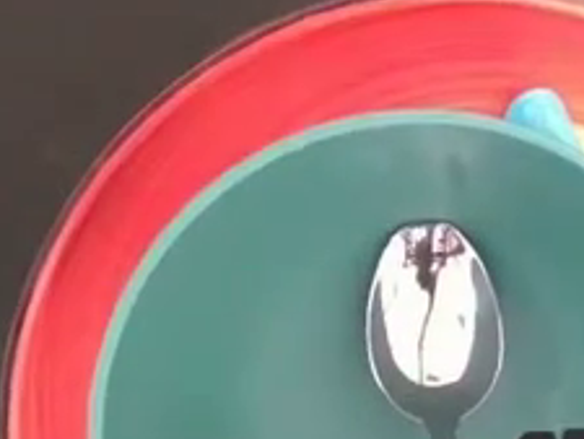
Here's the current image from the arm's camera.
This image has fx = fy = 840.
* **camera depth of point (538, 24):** 25.6 centimeters
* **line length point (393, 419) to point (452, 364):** 2.5 centimeters
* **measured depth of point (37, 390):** 26.1 centimeters
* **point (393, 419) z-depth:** 24.6 centimeters
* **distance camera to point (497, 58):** 25.3 centimeters
